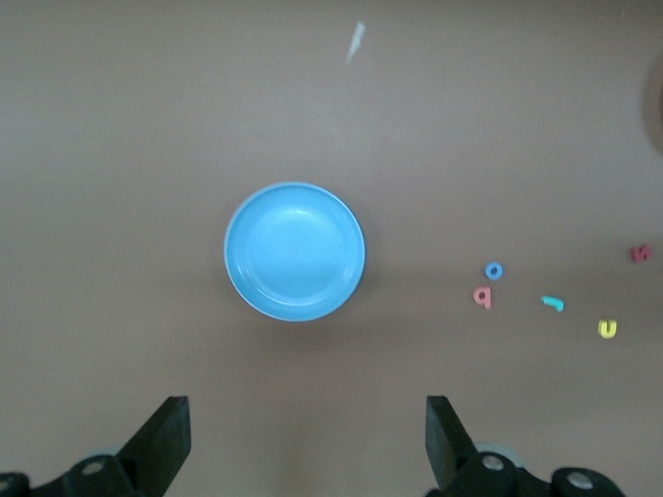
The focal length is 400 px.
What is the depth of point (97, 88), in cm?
55.3
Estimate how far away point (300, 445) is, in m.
0.640
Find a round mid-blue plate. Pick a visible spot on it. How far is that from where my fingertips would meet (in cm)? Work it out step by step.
Where the fingertips would meet: at (309, 404), depth ~ 16.4 cm
Round mid-blue plate: at (293, 247), depth ~ 58.5 cm
Forward = object depth - fingertip depth = 58.5 - 16.4 = 42.1 cm
Right of the fingertips ~ -4.9 cm
Down from the fingertips ~ -7.0 cm
Straight-line distance = sqrt(forward**2 + right**2 + down**2) = sqrt(42.1**2 + (-4.9)**2 + (-7.0)**2) = 43.0 cm
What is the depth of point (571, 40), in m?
0.547
